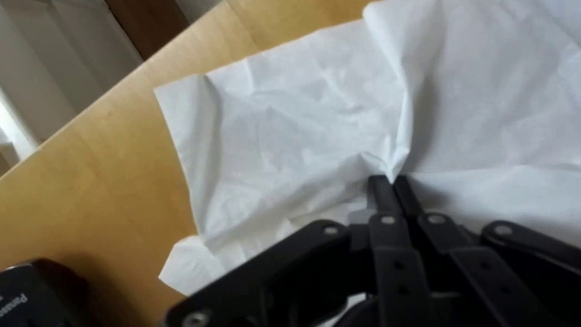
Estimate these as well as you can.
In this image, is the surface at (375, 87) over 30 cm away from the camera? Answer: No
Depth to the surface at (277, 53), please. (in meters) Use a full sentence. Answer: The surface at (277, 53) has a depth from the camera of 0.158 m.
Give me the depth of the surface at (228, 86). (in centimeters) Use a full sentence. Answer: The range from the camera to the surface at (228, 86) is 16.5 cm.
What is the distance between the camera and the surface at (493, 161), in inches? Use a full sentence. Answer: The camera sees the surface at (493, 161) at a depth of 5.8 in.
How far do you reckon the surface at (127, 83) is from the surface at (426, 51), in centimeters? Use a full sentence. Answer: Measured point to point, the surface at (127, 83) and the surface at (426, 51) are 12.7 cm apart.
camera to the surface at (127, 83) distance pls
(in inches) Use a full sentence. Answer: The estimated depth of the surface at (127, 83) from the camera is 7.1 in.
